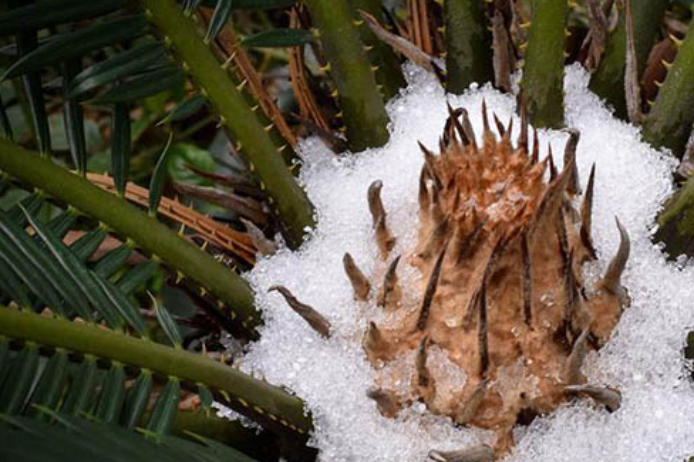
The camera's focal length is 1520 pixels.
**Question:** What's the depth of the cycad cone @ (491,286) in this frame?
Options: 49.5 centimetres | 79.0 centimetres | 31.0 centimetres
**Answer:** 79.0 centimetres

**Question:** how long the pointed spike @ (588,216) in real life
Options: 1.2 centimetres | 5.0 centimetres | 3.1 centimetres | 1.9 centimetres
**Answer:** 5.0 centimetres

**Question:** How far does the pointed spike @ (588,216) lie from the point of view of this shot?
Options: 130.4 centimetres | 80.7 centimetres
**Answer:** 80.7 centimetres

